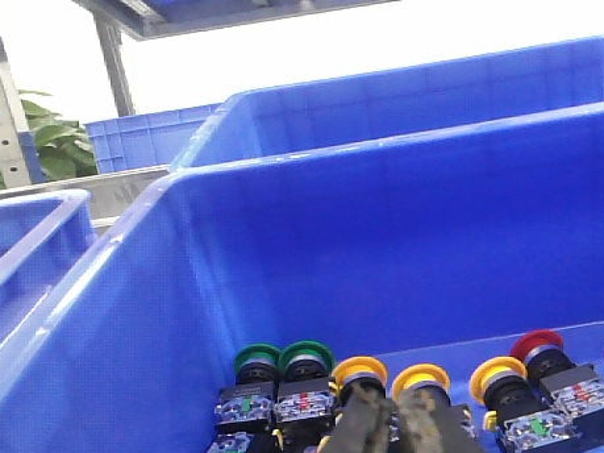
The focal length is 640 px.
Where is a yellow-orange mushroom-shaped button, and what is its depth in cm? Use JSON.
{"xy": [499, 365], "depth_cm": 40.6}
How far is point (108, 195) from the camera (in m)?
1.092
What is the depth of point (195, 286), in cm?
41.8
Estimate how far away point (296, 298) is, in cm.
45.8
